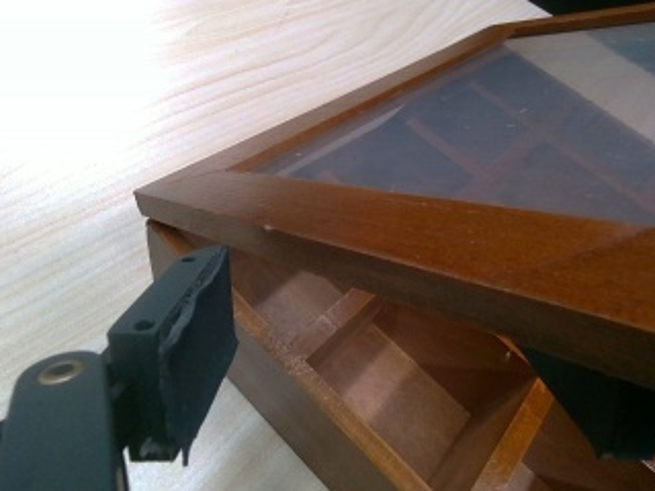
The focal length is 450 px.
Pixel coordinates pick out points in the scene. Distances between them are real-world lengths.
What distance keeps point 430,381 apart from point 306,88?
0.672 ft

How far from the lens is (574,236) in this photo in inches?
2.70

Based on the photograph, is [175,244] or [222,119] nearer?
[175,244]

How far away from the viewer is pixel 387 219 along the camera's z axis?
0.274ft

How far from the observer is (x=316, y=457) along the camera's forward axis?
15.0 centimetres

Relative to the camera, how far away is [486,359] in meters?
0.183

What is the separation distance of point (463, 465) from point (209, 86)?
0.810 ft

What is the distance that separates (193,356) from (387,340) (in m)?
0.132

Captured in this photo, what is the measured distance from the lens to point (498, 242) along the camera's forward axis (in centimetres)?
7.1

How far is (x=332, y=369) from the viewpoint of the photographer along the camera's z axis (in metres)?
0.186

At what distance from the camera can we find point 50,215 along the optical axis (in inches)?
7.86

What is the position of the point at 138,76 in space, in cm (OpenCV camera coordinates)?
(-11.4, -10.2, 26.7)

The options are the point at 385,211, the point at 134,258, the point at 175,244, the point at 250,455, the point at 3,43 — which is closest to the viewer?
the point at 385,211

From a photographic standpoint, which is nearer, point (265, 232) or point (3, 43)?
point (265, 232)

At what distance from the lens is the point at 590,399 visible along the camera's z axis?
0.069 m

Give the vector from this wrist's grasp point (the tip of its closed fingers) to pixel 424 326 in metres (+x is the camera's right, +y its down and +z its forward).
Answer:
(0.032, 0.028, 0.081)

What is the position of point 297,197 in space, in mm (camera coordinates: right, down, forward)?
(-7, -11, 102)

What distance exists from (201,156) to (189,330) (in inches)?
7.10

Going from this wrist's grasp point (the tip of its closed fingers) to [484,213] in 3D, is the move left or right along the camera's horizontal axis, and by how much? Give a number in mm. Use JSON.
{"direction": "right", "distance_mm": 17}

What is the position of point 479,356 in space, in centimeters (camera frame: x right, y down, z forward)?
(6.4, 4.6, 18.4)

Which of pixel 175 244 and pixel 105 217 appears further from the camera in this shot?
pixel 105 217

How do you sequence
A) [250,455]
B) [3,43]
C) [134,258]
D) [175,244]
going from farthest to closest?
[3,43] → [134,258] → [250,455] → [175,244]

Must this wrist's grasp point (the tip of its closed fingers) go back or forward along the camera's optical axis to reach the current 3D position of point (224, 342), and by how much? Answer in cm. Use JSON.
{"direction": "back", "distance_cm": 2.0}

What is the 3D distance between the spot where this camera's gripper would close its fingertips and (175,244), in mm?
60

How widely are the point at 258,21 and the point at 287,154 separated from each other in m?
0.219

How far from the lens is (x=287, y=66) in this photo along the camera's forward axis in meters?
0.310

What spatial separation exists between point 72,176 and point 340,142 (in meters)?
0.134
